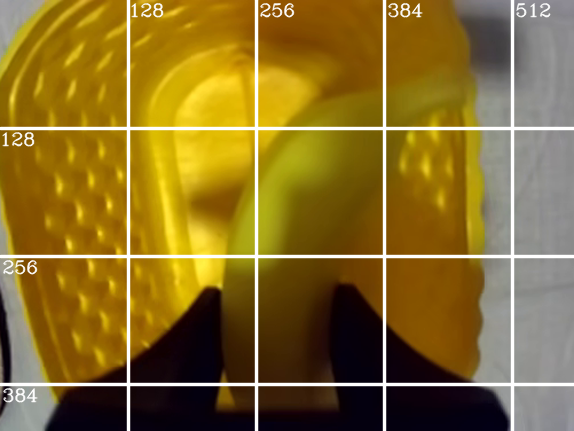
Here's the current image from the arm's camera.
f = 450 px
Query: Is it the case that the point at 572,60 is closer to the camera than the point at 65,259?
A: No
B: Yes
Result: A
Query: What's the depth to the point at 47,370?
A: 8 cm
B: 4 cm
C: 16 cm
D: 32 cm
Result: C
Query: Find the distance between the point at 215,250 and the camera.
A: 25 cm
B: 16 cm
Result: A
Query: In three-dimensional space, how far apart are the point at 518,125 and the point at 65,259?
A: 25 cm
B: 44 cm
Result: A
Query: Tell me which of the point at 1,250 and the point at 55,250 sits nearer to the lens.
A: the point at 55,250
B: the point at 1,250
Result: A
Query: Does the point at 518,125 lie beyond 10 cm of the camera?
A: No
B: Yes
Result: B
